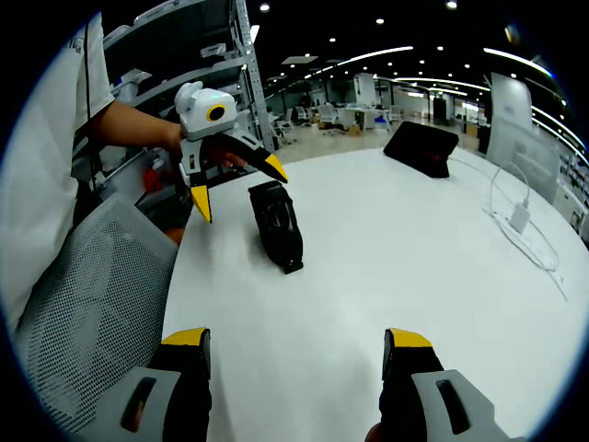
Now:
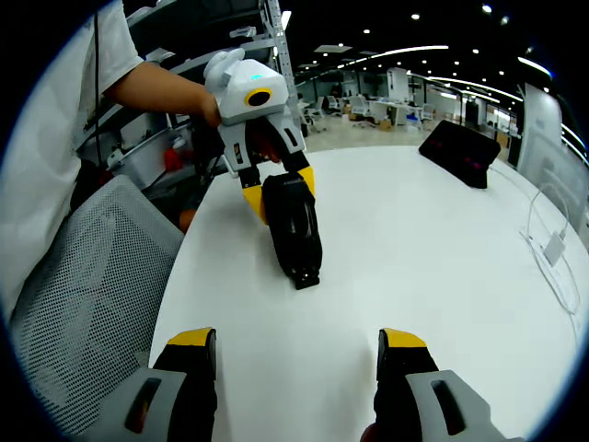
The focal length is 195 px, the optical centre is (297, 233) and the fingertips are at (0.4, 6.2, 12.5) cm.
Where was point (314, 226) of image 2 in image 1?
[294, 221]
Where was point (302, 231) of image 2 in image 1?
[285, 225]
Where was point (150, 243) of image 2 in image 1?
[148, 254]
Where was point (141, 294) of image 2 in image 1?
[144, 302]
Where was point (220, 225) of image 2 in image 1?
[211, 231]
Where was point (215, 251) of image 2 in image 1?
[210, 256]
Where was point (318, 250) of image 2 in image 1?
[299, 240]
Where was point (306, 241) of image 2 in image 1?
[290, 233]
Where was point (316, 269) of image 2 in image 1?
[299, 255]
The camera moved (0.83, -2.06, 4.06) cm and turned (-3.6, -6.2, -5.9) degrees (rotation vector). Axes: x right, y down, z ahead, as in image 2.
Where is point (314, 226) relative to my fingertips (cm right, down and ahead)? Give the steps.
Match in image 1: (294, 221)
Lens distortion: small
Without the rotation = (294, 221) rotated by (3.6, 6.2, 5.9) degrees = (317, 209)
Parallax in y = 209 - 226 = -17 px
Pixels from centre = 209 - 233 = -24 px
Depth = (focal length * move down - pixels from centre * move ahead) / parallax = (195 * (-2.06) - (-24) * 4.06) / (-17) = (-401.7 - (-97.44)) / (-17) = -304.26 / (-17) = 17.9 cm
Right of the camera = (x - centre x) * depth / focal length = (314 - 297) * 17.9 / 195 = 1.6 cm
Down from the camera = (y - centre y) * depth / focal length = (226 - 233) * 17.9 / 195 = -0.6 cm
From the fingertips = (right, down, depth) - fingertips = (1.6, -0.6, 17.9) - (0.4, 6.2, 12.5) = (1.2, -6.8, 5.4) cm
Would closing now pinch that exact spot? no
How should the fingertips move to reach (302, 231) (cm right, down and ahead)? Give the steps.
Match in image 1: (285, 225)
Lens distortion: small
Without the rotation = (285, 225) rotated by (3.6, 6.2, 5.9) degrees = (308, 213)
Parallax in y = 213 - 231 = -18 px
Pixels from centre = 213 - 233 = -20 px
Depth = (focal length * move down - pixels from centre * move ahead) / parallax = (195 * (-2.06) - (-20) * 4.06) / (-18) = (-401.7 - (-81.2)) / (-18) = -320.5 / (-18) = 17.8 cm
Right of the camera = (x - centre x) * depth / focal length = (302 - 297) * 17.8 / 195 = 0.5 cm
Down from the camera = (y - centre y) * depth / focal length = (231 - 233) * 17.8 / 195 = -0.2 cm
From the fingertips = (right, down, depth) - fingertips = (0.5, -0.2, 17.8) - (0.4, 6.2, 12.5) = (0.1, -6.4, 5.3) cm
Would closing now pinch that exact spot? no
